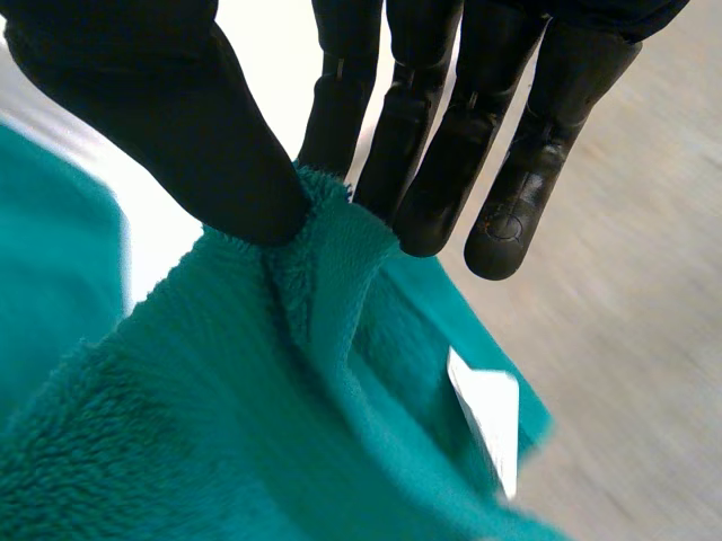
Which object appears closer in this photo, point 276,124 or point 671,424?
point 671,424

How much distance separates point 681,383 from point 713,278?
0.407 ft

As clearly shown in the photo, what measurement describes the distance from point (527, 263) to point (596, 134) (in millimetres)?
212

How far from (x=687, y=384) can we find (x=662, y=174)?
0.264m

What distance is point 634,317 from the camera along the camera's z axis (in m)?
0.520

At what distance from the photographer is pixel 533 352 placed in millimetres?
567

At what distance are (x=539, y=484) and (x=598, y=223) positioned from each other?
1.097 ft

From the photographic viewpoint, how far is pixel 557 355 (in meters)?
0.550

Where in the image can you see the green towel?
(227, 395)

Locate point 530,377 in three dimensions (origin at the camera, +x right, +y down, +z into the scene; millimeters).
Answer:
(219, 139, 558)

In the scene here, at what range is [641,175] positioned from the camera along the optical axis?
1.885ft

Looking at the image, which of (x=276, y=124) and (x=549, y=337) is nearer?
(x=549, y=337)

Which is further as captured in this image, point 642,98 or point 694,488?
point 642,98

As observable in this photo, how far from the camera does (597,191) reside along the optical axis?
599mm

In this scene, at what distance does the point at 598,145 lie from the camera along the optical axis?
0.620 m

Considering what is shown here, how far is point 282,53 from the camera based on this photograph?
2.303ft

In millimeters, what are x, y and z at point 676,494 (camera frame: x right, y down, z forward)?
(321, 229, 442)

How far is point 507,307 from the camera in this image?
0.607 meters
